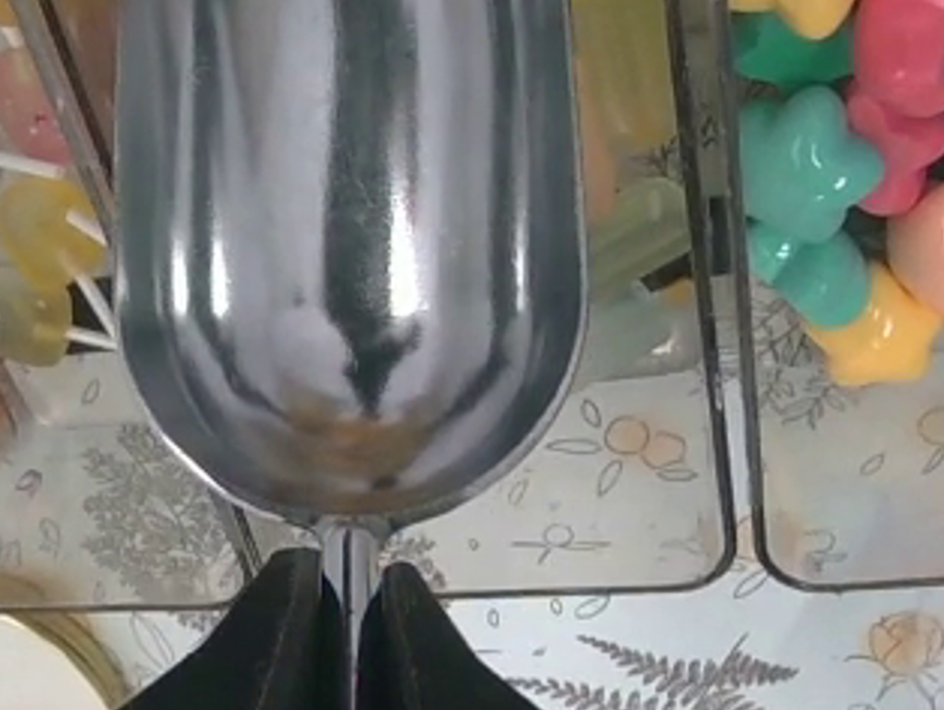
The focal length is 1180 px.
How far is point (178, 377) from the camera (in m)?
0.124
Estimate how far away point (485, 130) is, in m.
0.116
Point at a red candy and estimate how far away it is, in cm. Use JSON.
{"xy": [924, 16], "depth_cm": 15.3}
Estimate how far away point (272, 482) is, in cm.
12.5
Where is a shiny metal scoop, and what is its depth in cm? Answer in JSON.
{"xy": [350, 133], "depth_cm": 11.5}
